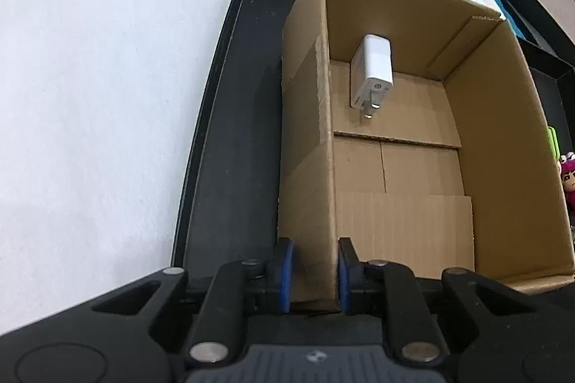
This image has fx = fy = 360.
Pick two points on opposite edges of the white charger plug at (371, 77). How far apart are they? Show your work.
Real span ≈ 6.4 cm
Edges: (371, 34), (371, 117)
Span in the image = 117 − 34 = 83 px
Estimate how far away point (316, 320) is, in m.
0.213
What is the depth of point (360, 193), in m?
0.244
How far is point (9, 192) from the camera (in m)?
0.182
